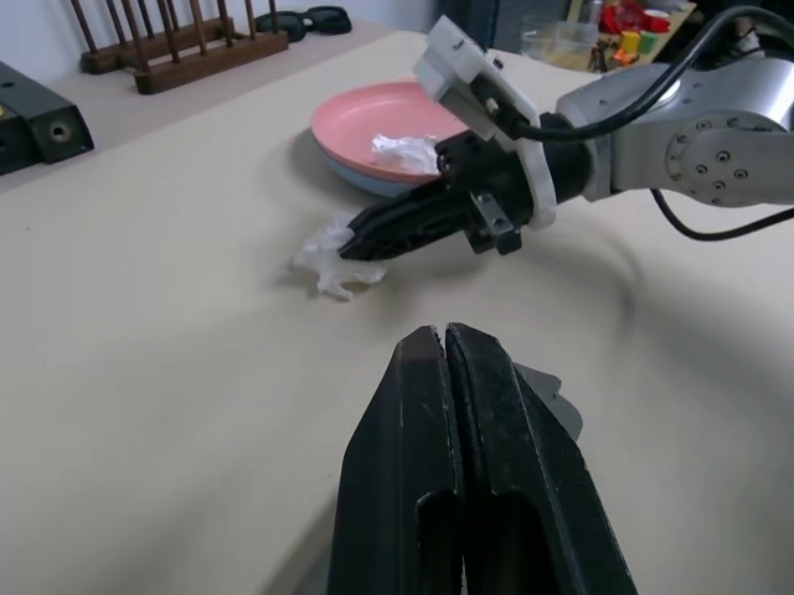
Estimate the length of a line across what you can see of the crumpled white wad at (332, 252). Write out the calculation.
Actual size ≈ 3.9 cm
Opposite edges: (315, 233), (359, 282)
Size in pixels = √((359 − 315)² + (282 − 233)²) = 66 px
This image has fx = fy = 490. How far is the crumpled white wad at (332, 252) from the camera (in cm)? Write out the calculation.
Depth = focal length × actual size / size in pixels = 490 × 3.9 / 66 = 29.0 cm
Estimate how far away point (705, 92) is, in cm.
23.2
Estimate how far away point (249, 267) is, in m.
0.308
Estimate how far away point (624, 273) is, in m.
0.316
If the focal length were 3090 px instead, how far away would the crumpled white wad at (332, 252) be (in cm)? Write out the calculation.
Depth = focal length × actual size / size in pixels = 3090 × 3.9 / 66 = 182.6 cm
